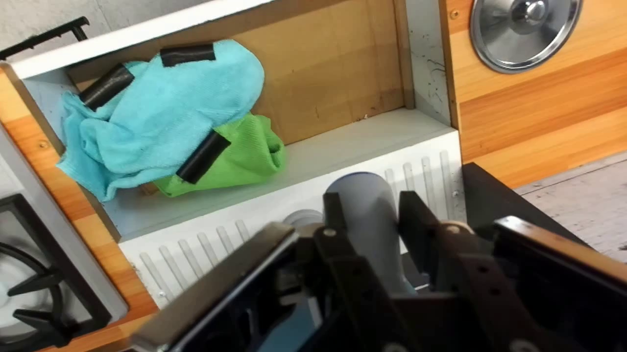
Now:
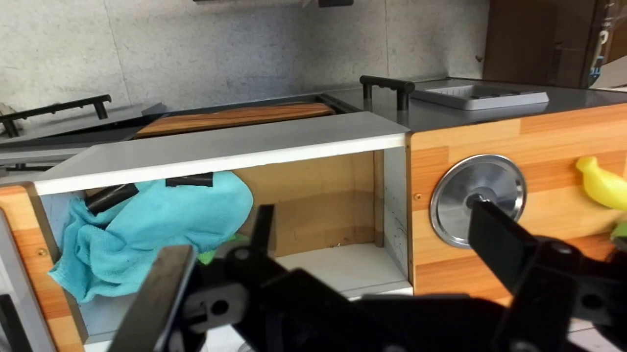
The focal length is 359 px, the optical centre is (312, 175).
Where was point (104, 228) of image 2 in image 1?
[106, 120]
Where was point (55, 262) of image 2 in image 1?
[60, 154]
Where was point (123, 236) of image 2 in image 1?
[130, 128]
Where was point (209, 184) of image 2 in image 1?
[212, 57]
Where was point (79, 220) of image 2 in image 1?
[77, 114]
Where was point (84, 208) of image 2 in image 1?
[80, 103]
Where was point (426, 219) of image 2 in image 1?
[467, 43]
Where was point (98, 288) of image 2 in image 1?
[117, 181]
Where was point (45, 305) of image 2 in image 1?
[65, 206]
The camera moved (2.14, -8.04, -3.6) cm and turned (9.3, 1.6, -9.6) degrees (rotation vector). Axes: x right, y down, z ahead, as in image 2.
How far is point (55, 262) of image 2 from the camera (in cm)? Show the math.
In image 1: (60, 154)
Lens distortion: small
With the camera's turn undone = (60, 154) rotated by (-9.3, -1.6, 9.6) degrees = (49, 169)
Shift in y = 169 - 262 = -93 px
Pixels from centre = 169 - 175 = -6 px
Depth = (focal length * move down - pixels from centre * move ahead) / shift = (359 * (-8.04) - (-6) * (-3.6)) / (-93) = (-2886.36 - 21.6) / (-93) = -2907.96 / (-93) = 31.3 cm
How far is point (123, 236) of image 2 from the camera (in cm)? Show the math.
In image 1: (130, 128)
Lens distortion: small
With the camera's turn undone = (130, 128) rotated by (-9.3, -1.6, 9.6) degrees = (126, 156)
Shift in y = 156 - 236 = -80 px
Pixels from centre = 156 - 175 = -19 px
Depth = (focal length * move down - pixels from centre * move ahead) / shift = (359 * (-8.04) - (-19) * (-3.6)) / (-80) = (-2886.36 - 68.4) / (-80) = -2954.76 / (-80) = 36.9 cm
